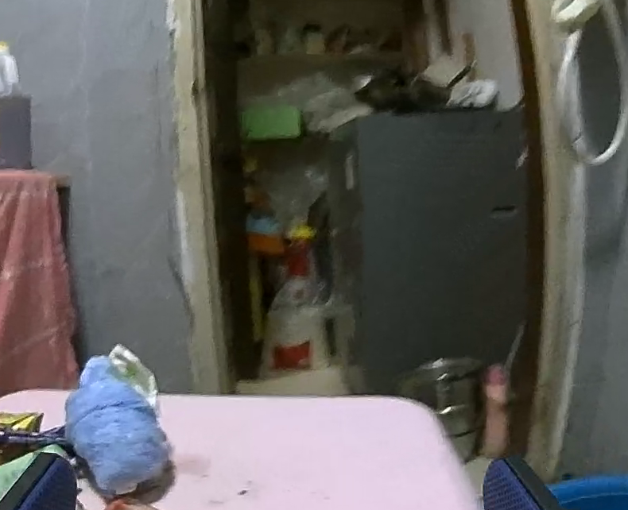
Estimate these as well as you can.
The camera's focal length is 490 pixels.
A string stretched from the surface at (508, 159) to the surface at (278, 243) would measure 85.7 centimeters.
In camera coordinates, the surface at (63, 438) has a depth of 29.6 centimeters.
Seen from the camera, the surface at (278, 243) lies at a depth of 174.8 centimeters.
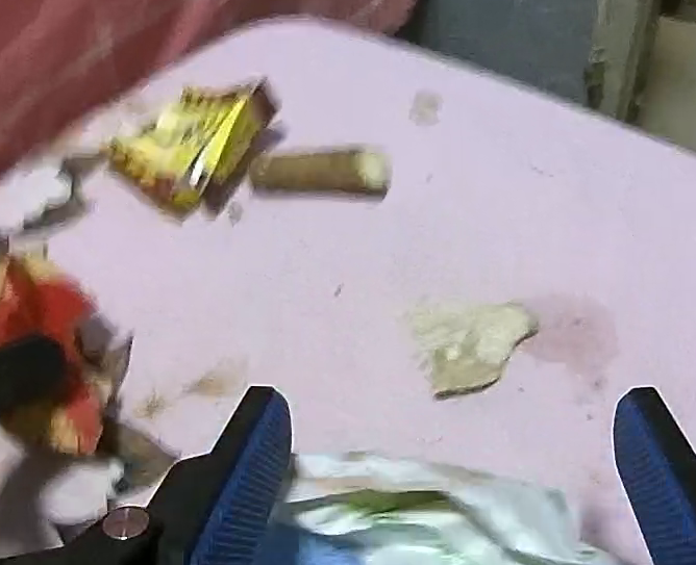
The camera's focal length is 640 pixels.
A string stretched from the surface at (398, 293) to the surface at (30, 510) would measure 14.9 centimeters.
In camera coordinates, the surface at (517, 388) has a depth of 20.1 centimeters.
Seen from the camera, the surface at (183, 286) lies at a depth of 23.9 centimeters.
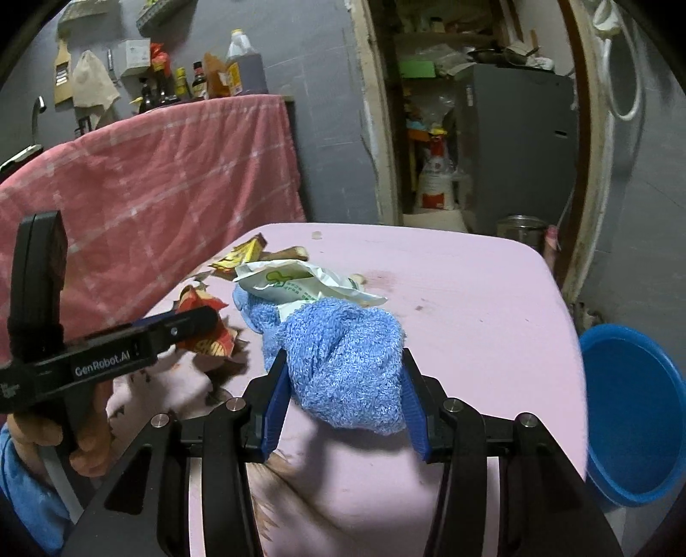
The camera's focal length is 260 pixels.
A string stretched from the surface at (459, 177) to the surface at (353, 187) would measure 94.3 centimeters.
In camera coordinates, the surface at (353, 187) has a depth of 75.3 centimeters.
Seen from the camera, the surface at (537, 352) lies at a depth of 15.3 centimeters.
